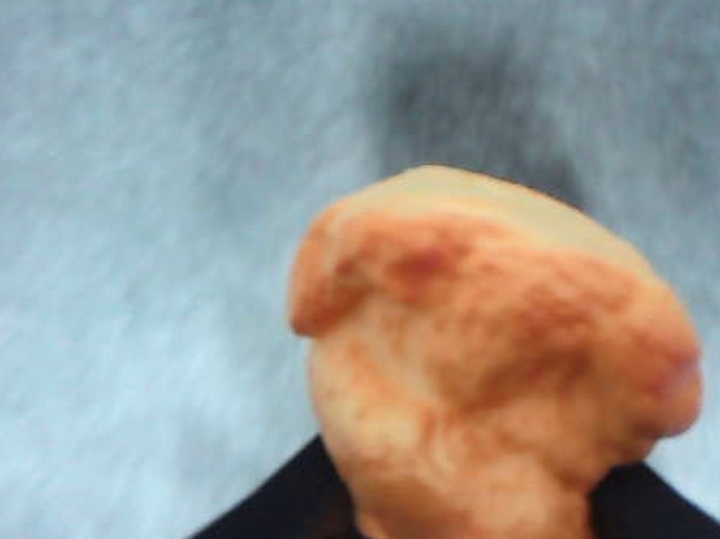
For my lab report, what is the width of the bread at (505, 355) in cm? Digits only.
4.4
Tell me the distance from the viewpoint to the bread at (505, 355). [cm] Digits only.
7.9
